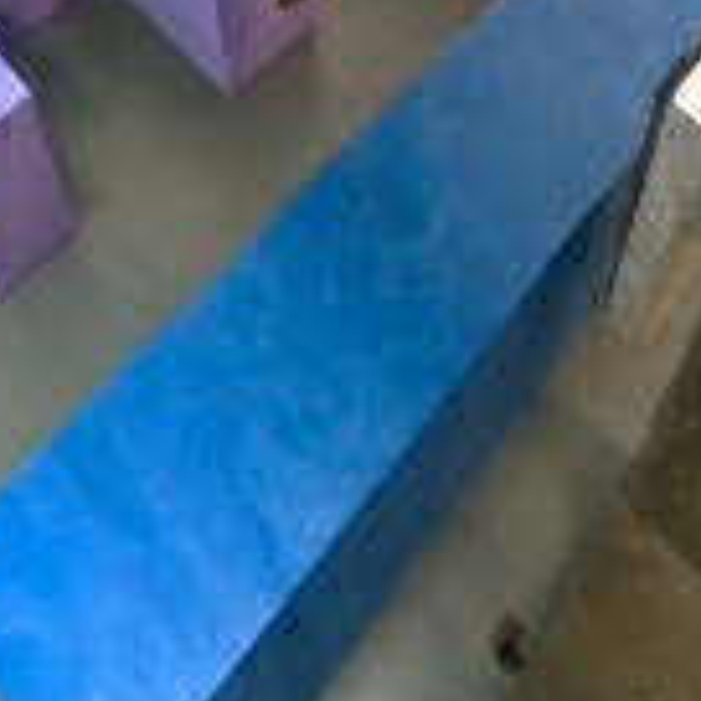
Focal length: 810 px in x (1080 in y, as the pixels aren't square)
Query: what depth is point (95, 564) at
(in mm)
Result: About 107 mm
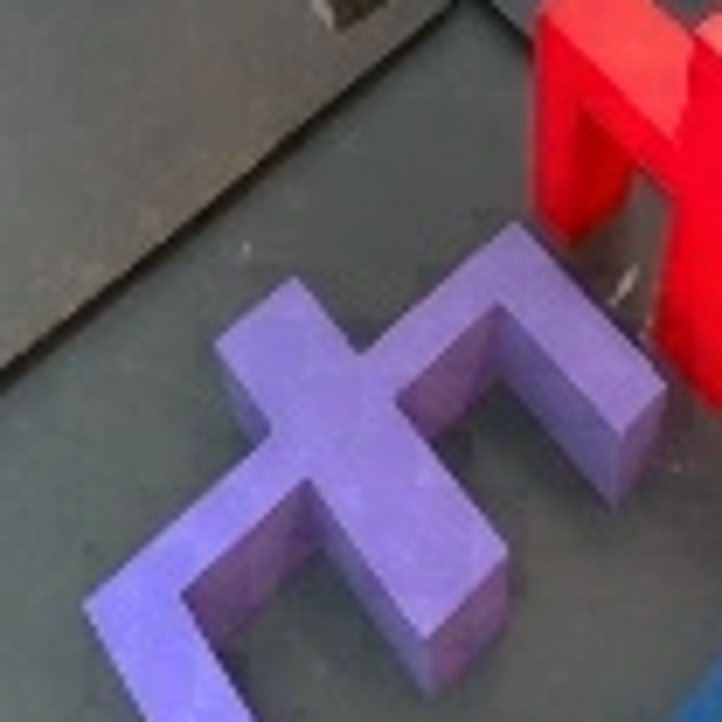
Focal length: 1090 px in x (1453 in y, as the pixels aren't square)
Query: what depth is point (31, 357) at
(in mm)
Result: About 381 mm
